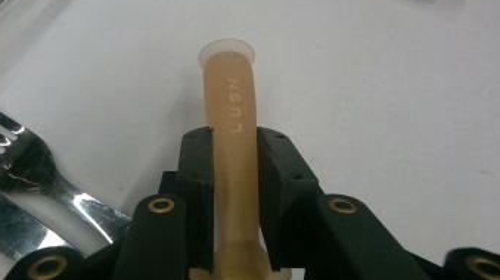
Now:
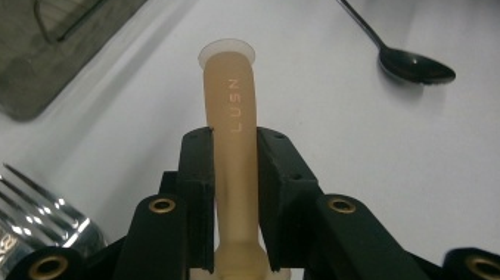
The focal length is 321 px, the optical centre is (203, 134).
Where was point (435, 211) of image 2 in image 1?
[458, 117]
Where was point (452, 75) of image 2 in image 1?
out of view
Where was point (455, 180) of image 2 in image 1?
[481, 83]
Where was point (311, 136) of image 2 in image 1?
[306, 39]
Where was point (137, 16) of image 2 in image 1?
out of view
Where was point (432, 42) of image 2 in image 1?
out of view
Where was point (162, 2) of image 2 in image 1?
out of view
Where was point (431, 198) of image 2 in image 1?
[452, 103]
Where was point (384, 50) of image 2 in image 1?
out of view
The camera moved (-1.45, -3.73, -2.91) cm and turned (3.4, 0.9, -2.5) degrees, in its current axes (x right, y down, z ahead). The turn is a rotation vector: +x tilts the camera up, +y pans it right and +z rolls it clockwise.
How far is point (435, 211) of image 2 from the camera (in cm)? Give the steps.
Same point in image 1: (458, 117)
Lens distortion: small
Without the rotation = (458, 117) rotated by (-3.4, -0.9, 2.5) degrees = (450, 147)
Shift in y = 147 − 211 = -64 px
Pixels from centre = 147 − 134 = 13 px
Depth = (focal length × move down − pixels from centre × move ahead) ÷ shift = (321 × (-3.73) − 13 × (-2.91)) ÷ (-64) = (-1197.33 − (-37.83)) ÷ (-64) = -1159.5 ÷ (-64) = 18.1 cm
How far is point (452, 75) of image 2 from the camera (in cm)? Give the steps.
Same point in image 1: out of view, so can't triangulate
Depth by eye ≈ 20.0 cm
